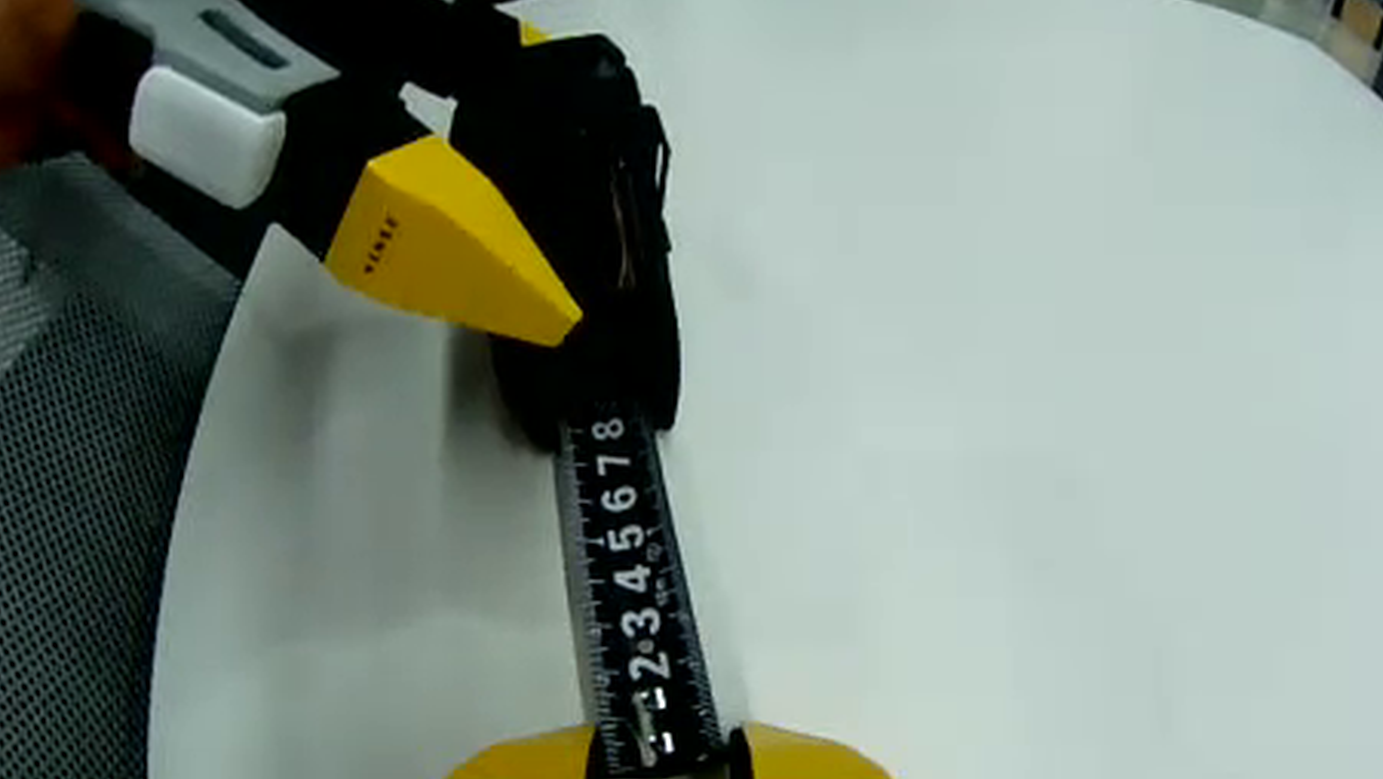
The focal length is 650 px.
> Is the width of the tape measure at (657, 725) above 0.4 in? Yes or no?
yes
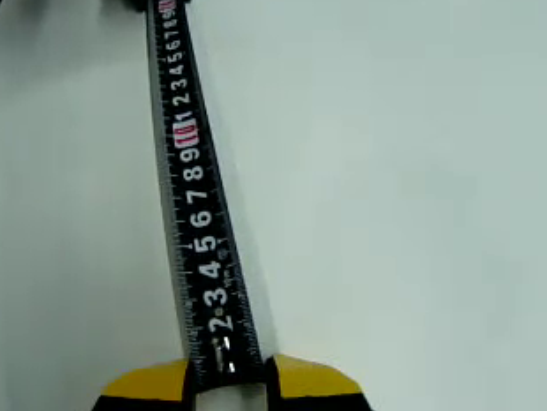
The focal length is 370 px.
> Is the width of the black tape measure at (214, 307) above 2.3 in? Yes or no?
no
